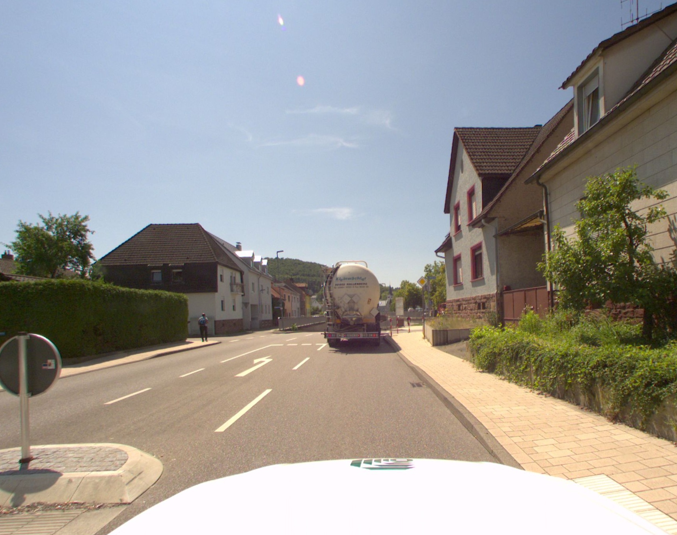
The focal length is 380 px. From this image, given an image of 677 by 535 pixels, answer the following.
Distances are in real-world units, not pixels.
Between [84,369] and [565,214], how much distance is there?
14.9 m

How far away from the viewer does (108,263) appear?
3791 cm

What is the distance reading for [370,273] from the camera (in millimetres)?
16392

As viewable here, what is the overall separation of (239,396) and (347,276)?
9.32 metres

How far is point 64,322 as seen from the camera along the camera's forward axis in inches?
537

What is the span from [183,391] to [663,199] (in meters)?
10.1

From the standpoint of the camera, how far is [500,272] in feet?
49.9

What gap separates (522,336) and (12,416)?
9477 millimetres

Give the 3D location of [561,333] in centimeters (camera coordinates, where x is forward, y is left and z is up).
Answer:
(849, -532, -154)

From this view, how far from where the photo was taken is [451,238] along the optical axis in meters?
22.6

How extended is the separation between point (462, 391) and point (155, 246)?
39008 millimetres

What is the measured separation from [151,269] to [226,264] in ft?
22.0

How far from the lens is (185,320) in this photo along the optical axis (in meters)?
22.6

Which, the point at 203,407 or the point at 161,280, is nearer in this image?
the point at 203,407

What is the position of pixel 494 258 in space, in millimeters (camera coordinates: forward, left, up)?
(15587, -6582, 366)

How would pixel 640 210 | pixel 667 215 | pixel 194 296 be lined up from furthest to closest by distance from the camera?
pixel 194 296, pixel 640 210, pixel 667 215

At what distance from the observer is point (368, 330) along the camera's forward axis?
1604 cm

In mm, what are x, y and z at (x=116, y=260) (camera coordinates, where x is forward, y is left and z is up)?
(38294, 20439, 431)

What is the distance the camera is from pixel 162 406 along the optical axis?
6.76 m

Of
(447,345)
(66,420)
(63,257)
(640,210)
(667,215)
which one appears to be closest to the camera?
(66,420)

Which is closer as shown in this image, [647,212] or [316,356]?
[647,212]

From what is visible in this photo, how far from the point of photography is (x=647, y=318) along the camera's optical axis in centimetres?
668

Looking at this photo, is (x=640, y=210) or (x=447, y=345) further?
(x=447, y=345)
